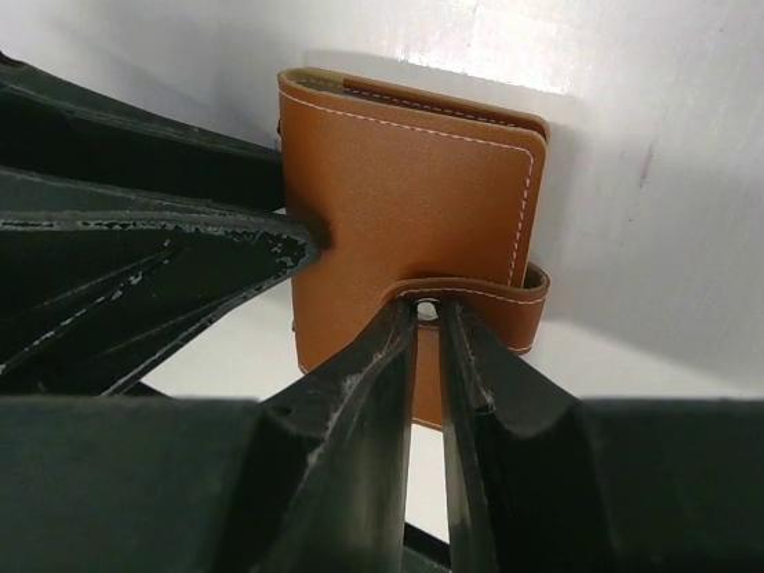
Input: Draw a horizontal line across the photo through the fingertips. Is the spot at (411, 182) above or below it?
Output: Above
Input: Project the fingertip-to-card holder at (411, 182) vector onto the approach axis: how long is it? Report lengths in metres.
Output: 0.022m
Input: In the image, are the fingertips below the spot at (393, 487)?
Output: No
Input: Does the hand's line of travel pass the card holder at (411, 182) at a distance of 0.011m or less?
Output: No
